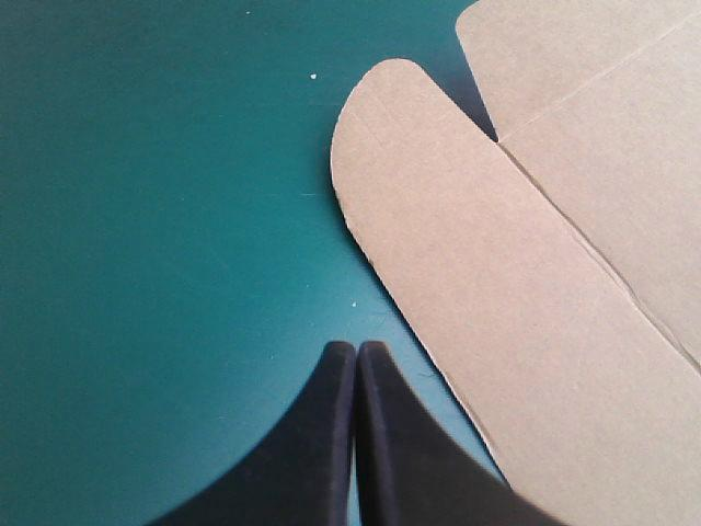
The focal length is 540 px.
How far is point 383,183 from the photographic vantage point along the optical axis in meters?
0.316

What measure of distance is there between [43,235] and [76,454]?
12.4cm

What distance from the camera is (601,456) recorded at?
0.234 meters

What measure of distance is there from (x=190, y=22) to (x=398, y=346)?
29.8cm

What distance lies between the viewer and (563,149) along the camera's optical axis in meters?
0.295

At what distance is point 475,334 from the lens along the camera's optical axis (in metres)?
0.268

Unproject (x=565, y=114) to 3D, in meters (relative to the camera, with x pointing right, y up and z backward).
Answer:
(0.120, 0.068, -0.301)

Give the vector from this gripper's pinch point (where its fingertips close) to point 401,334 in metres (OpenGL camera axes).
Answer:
(0.025, -0.017, -0.153)

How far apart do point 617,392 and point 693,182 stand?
4.29 inches

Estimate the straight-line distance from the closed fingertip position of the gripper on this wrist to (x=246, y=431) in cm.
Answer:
14.3

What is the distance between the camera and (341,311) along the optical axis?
0.923 ft

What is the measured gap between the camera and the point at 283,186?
327 millimetres

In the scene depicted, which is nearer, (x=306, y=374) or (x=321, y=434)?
(x=321, y=434)

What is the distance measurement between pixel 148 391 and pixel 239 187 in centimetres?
12.7

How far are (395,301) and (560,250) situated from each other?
0.087m

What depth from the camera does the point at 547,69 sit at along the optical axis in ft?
1.033

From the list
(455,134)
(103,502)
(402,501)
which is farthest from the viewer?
(455,134)

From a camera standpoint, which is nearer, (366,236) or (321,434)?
(321,434)

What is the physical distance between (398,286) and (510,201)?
0.250ft

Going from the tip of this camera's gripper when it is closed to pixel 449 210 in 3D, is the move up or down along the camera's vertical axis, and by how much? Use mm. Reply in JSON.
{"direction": "up", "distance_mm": 47}

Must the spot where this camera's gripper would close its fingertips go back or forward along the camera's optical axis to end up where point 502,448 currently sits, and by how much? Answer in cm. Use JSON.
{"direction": "forward", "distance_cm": 12.1}

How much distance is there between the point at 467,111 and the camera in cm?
37.1

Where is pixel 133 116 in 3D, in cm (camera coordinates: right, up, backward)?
(-14.1, 7.9, -35.5)

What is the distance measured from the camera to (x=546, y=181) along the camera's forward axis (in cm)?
29.3

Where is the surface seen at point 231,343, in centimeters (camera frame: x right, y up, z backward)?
(-5.8, -5.3, -26.9)

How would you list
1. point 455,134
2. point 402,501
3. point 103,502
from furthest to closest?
point 455,134 → point 103,502 → point 402,501

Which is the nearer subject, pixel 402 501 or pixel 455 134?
pixel 402 501
